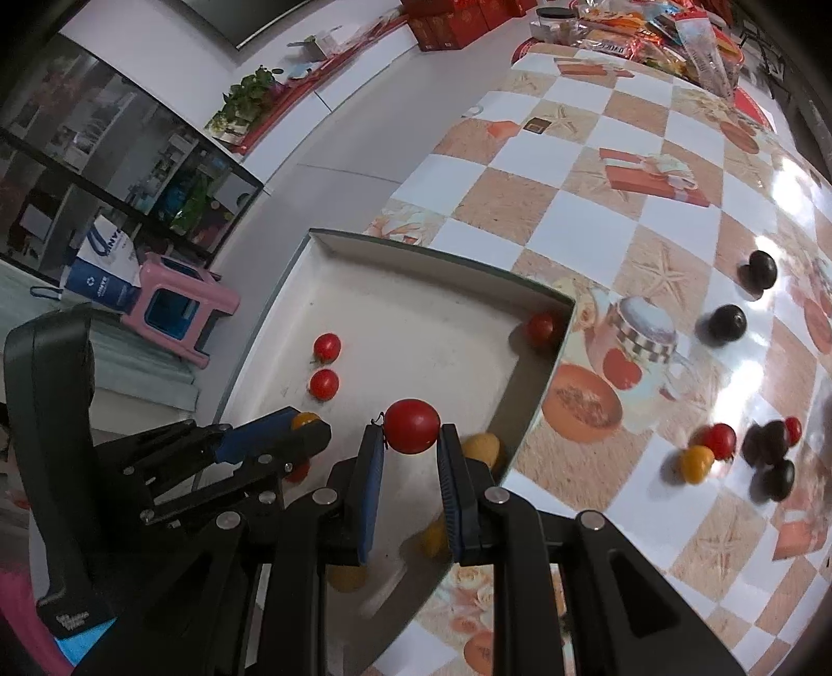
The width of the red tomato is 22 mm.
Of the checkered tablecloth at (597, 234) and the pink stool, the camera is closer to the checkered tablecloth.
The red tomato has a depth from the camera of 115 mm.
